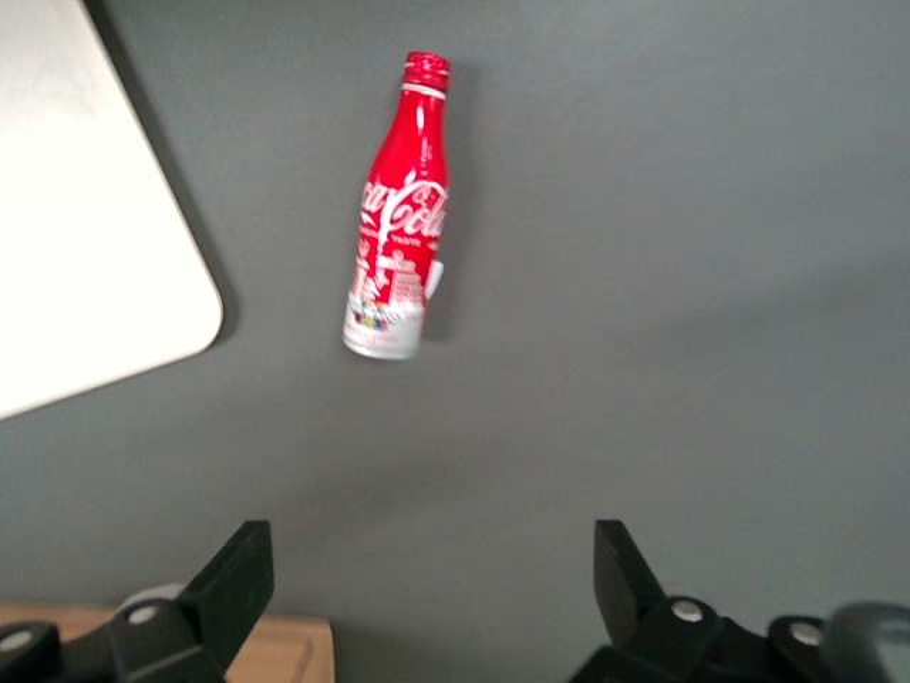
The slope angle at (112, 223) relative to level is 2 degrees.
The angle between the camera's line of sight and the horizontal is 76 degrees.
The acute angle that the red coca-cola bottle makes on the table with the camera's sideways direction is 78 degrees.
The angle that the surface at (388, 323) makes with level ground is 12 degrees.
